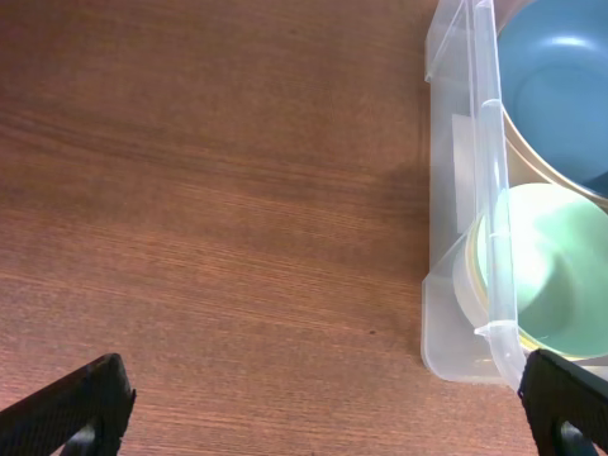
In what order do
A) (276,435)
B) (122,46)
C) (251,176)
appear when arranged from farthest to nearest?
(122,46)
(251,176)
(276,435)

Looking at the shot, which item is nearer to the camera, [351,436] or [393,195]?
[351,436]

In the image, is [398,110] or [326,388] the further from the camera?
[398,110]

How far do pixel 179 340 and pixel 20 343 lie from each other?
3.83 inches

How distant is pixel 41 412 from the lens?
0.230 feet

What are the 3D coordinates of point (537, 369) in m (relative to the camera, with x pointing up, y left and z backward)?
(-0.031, -0.051, -0.086)

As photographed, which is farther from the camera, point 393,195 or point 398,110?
point 398,110

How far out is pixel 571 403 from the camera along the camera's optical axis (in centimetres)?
7.4

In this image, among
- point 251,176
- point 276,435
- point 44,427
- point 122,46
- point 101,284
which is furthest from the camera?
point 122,46

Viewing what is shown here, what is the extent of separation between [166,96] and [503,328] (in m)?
0.316

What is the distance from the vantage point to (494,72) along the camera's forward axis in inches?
9.05

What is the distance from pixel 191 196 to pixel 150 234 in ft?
0.138

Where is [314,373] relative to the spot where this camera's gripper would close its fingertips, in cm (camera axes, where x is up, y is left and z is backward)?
(-6.6, -0.3, -19.0)

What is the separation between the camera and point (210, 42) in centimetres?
38.8

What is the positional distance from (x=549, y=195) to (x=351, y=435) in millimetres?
217

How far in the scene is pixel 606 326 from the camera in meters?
0.261

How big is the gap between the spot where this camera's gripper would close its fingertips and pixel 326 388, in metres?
0.202

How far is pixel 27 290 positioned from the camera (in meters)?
0.286

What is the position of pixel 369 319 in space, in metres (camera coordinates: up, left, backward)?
(-0.068, -0.049, -0.303)

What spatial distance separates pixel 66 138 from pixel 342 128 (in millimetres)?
224

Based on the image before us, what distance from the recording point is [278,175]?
13.45 inches

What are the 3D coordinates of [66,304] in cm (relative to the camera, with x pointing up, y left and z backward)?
(-5.2, 15.9, -28.5)

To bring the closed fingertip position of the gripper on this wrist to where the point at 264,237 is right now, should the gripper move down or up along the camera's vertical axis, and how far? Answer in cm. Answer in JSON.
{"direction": "up", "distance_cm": 2.7}

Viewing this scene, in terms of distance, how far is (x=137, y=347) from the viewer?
27.9 centimetres

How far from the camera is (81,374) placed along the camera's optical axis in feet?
0.274

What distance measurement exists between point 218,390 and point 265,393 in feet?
0.101

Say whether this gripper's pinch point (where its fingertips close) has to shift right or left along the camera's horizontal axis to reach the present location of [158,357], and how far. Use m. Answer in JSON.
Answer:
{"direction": "left", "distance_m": 0.101}
